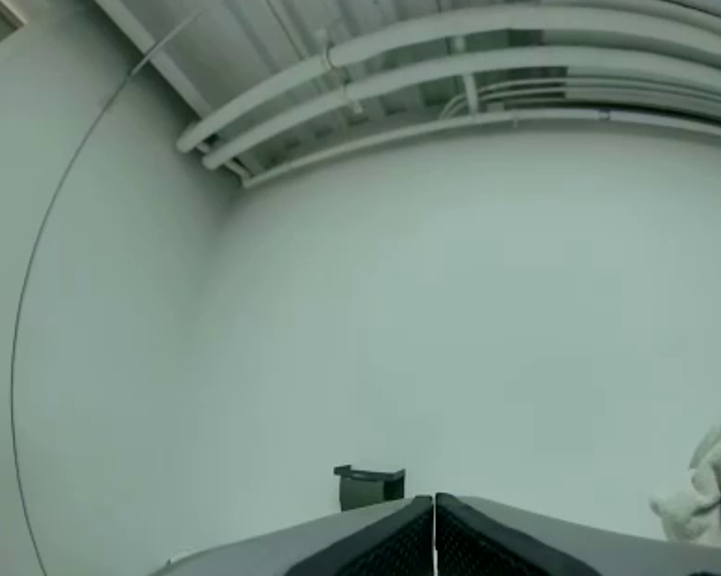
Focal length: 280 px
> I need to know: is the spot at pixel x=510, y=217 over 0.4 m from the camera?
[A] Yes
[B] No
[A]
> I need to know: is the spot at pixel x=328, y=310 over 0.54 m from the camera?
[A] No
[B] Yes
[B]
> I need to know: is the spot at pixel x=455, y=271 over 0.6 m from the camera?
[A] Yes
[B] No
[A]
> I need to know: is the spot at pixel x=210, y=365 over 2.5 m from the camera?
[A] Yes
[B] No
[B]
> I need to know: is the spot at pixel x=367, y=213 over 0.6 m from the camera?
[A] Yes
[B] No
[A]
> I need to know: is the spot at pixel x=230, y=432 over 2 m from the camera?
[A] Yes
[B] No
[B]
